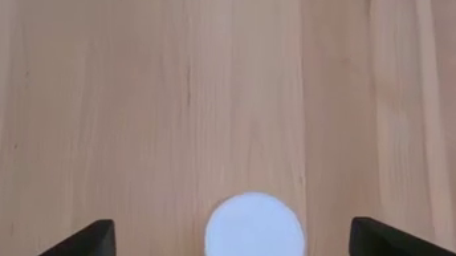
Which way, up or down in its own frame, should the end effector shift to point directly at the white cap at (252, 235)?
down

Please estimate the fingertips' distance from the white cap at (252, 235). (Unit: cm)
8.6 centimetres

